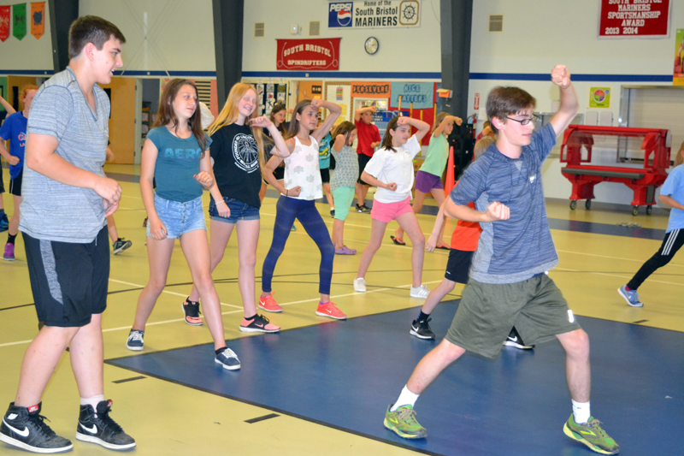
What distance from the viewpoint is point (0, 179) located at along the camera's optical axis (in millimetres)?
9352

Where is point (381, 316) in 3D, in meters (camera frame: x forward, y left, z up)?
(6.56, -0.36, -0.79)

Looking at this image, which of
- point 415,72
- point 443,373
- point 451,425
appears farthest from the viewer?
point 415,72

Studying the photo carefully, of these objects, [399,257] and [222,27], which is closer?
[399,257]

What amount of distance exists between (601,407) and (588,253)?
6.57m

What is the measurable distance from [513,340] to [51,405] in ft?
11.2

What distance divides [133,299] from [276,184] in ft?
5.79

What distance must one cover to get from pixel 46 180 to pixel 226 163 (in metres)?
2.37

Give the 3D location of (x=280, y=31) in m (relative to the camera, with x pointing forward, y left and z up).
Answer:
(22.20, 1.89, 6.01)

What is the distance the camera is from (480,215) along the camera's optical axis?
350cm

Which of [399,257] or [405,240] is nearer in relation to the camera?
[399,257]

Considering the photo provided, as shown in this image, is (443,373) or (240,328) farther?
(240,328)

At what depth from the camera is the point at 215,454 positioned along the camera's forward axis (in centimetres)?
344

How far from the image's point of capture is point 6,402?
396 centimetres

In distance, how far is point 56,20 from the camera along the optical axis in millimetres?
24234

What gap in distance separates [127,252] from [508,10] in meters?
12.8

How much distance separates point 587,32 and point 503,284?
614 inches

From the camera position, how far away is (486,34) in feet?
61.4

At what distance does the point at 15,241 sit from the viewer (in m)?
9.77

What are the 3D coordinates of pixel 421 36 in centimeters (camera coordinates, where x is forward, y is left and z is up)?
(1984, -216, 523)

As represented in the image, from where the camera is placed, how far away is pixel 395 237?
11.2 meters

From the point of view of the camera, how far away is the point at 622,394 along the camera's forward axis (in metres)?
4.59

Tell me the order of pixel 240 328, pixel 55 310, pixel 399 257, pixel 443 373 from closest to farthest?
1. pixel 55 310
2. pixel 443 373
3. pixel 240 328
4. pixel 399 257
